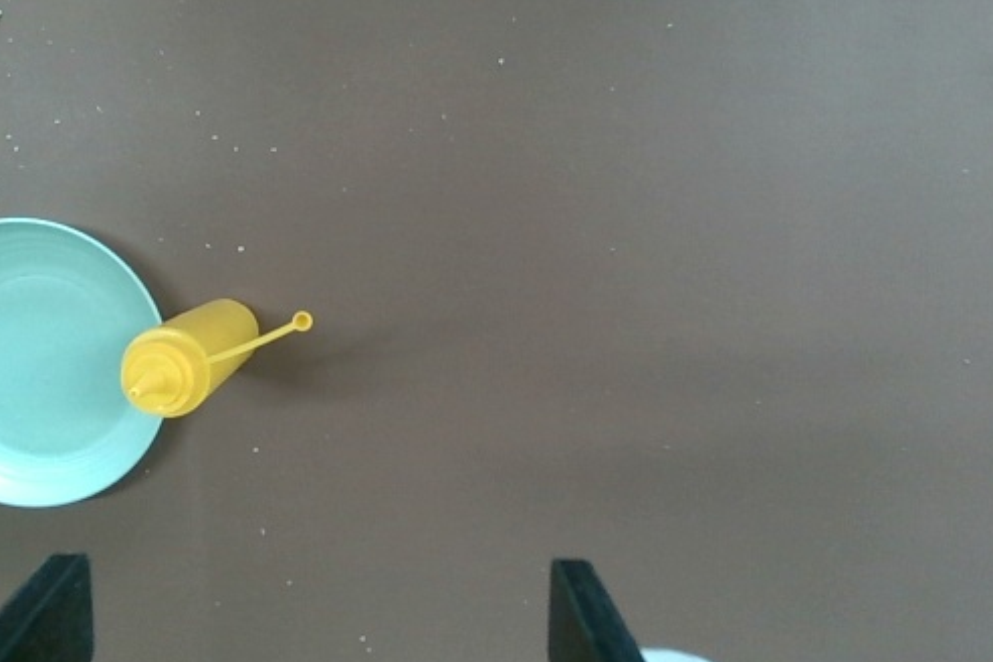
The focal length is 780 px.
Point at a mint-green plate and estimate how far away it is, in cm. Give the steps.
Pixel: (15, 364)
Edge pixels: (21, 218), (21, 505)
Apparent size = 505 - 218 = 287 px
Physical size ~ 19.7 cm
Distance = focal length * physical size / apparent size = 780 * 19.7 / 287 = 53.5 cm
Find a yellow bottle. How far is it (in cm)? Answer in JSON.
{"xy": [190, 364], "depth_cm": 39.3}
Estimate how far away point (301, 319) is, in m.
0.534
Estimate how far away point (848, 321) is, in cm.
53.1
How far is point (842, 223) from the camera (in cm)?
52.4
